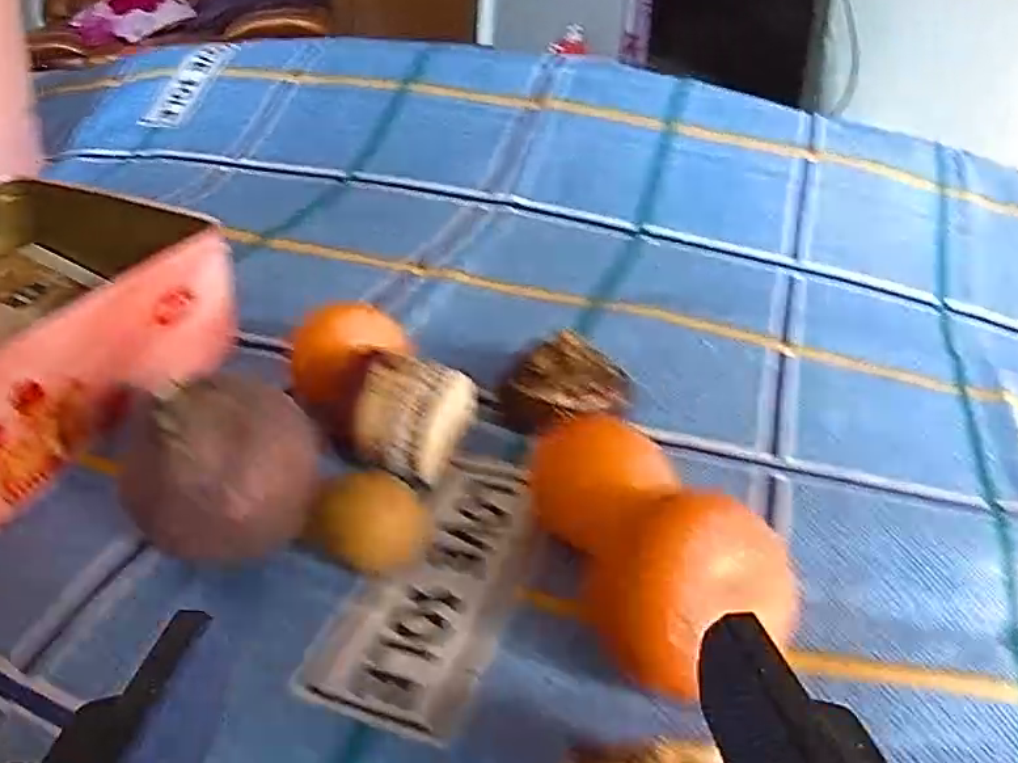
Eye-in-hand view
The width of the yellow-green fruit near <367, 517> is 0.028 meters.
Of the blue checked cloth and the yellow-green fruit near <367, 517>, the camera is closer to the yellow-green fruit.
